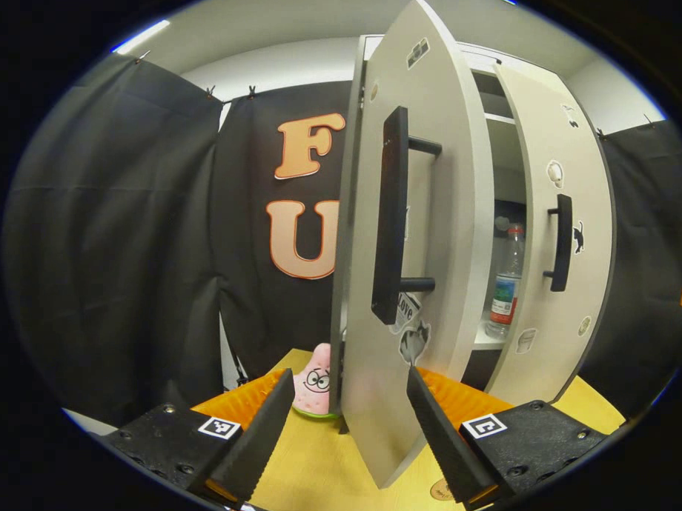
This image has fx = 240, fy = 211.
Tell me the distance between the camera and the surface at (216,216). 82.7 cm
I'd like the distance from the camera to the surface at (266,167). 83.2 cm
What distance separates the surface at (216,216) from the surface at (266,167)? 29.1 cm
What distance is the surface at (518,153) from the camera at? 40.6 cm
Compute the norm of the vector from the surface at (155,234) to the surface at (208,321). 42.4 cm
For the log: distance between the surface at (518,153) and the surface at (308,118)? 76.8 cm
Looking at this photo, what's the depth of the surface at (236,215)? 84.9 cm
